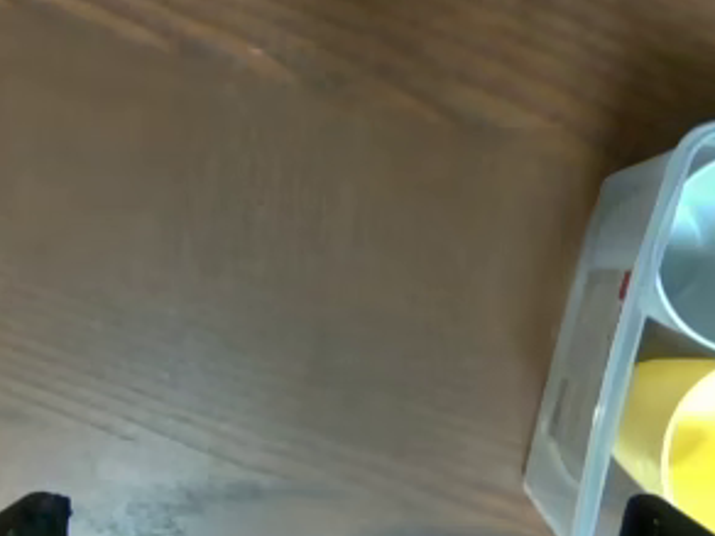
Depth to the spot at [542, 392], please. (Unit: cm) Format: JSON
Answer:
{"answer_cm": 38.6}
what's the real distance the spot at [525, 155] to the spot at [15, 179]
(Unit: cm) Format: JSON
Answer:
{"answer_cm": 23.8}
What's the camera's distance to the spot at [525, 155] (cm)? Format: JSON
Answer:
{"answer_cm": 38.2}
